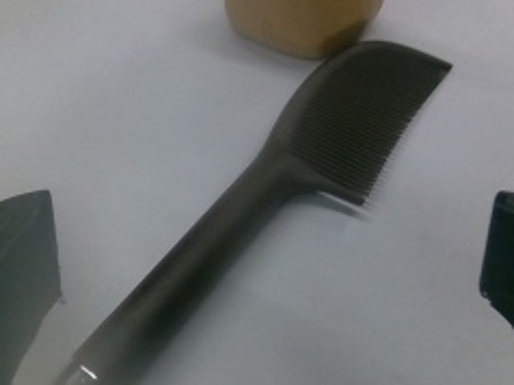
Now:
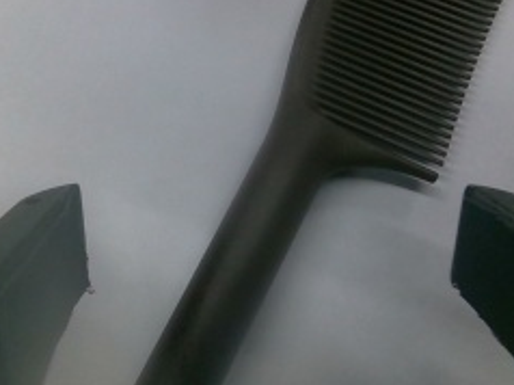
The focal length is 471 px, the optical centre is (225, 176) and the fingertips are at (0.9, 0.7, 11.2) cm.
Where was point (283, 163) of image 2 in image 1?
[255, 184]
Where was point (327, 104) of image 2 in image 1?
[298, 149]
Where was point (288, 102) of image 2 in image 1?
[270, 145]
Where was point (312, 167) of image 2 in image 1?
[275, 190]
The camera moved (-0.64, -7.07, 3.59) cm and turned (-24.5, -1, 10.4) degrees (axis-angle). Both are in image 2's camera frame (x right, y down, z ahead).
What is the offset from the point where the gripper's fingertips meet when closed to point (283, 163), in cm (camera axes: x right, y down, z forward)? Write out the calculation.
In image 1: (255, 184)
Lens distortion: small
Corrected for the turn = (255, 184) rotated by (24.5, 1, -10.4) degrees = (248, -35)
Parallax in y = -35 − 163 = -198 px
Pixels from centre = -35 − 176 = -211 px
Depth = (focal length × move down − pixels from centre × move ahead) / parallax = (471 × (-7.07) − (-211) × 3.59) / (-198) = (-3329.97 − (-757.49)) / (-198) = -2572.48 / (-198) = 13.0 cm
Right of the camera = (x − centre x) × depth / focal length = (283 − 225) × 13.0 / 471 = 1.6 cm
Down from the camera = (y − centre y) × depth / focal length = (163 − 176) × 13.0 / 471 = -0.4 cm
From the fingertips = (right, down, depth) − fingertips = (1.6, -0.4, 13.0) − (0.9, 0.7, 11.2) = (0.7, -1.1, 1.8) cm
Would the fingertips close on that exact spot? no
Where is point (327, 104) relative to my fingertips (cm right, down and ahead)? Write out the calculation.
In image 1: (298, 149)
Lens distortion: small
Corrected for the turn = (298, 149) rotated by (24.5, 1, -10.4) degrees = (290, -88)
Parallax in y = -88 − 104 = -192 px
Pixels from centre = -88 − 176 = -264 px
Depth = (focal length × move down − pixels from centre × move ahead) / parallax = (471 × (-7.07) − (-264) × 3.59) / (-192) = (-3329.97 − (-947.76)) / (-192) = -2382.21 / (-192) = 12.4 cm
Right of the camera = (x − centre x) × depth / focal length = (327 − 225) × 12.4 / 471 = 2.7 cm
Down from the camera = (y − centre y) × depth / focal length = (104 − 176) × 12.4 / 471 = -1.9 cm
From the fingertips = (right, down, depth) − fingertips = (2.7, -1.9, 12.4) − (0.9, 0.7, 11.2) = (1.8, -2.6, 1.2) cm
Would the fingertips close on that exact spot? no
